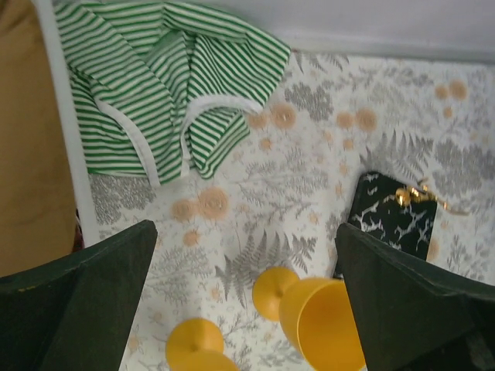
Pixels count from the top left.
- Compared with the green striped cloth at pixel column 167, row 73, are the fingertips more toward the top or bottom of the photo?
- The fingertips are nearer the bottom of the photo than the green striped cloth at pixel column 167, row 73.
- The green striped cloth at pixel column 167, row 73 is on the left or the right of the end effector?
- Looks like left.
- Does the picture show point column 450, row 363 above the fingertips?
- No.
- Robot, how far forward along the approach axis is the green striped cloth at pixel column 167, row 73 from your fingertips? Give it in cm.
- Close to 29.5 cm.
